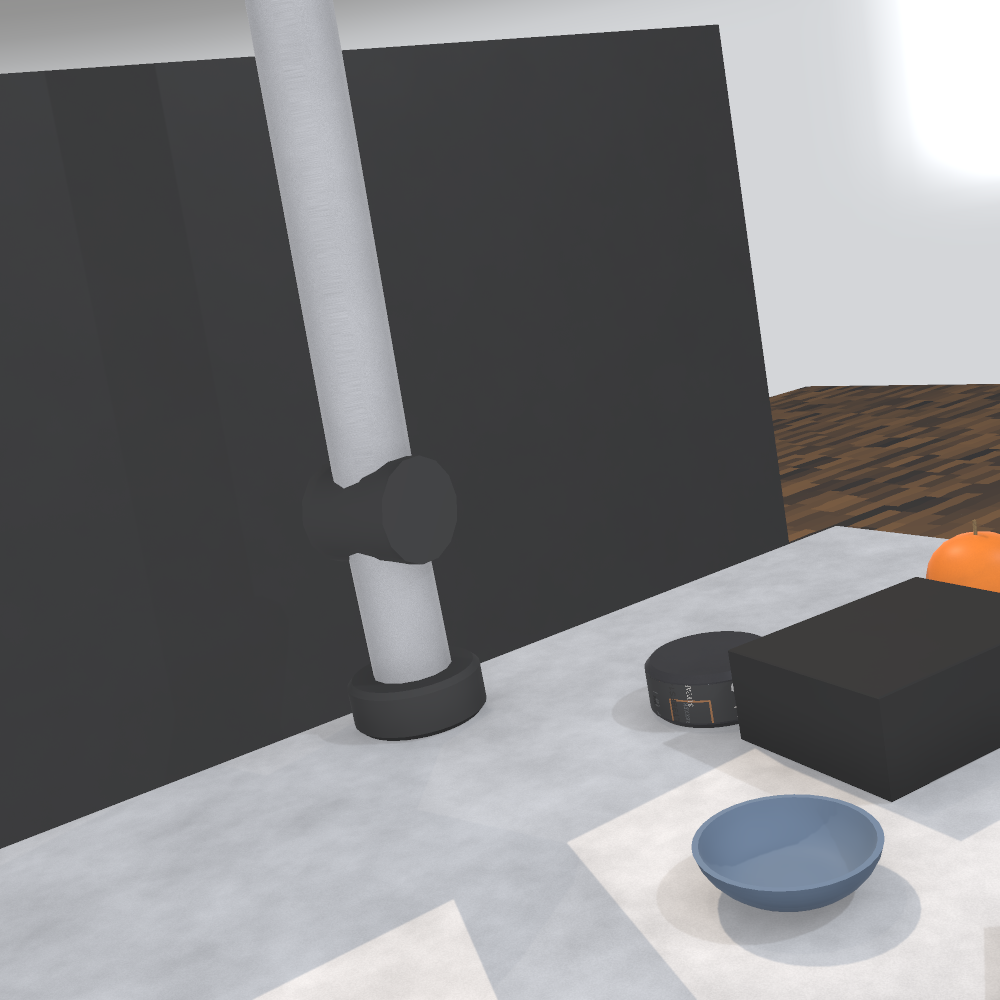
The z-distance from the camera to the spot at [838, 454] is 188.3 inches.
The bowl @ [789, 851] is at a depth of 21.8 inches.
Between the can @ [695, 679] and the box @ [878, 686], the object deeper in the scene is the can.
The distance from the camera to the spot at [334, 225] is 29.0 inches.
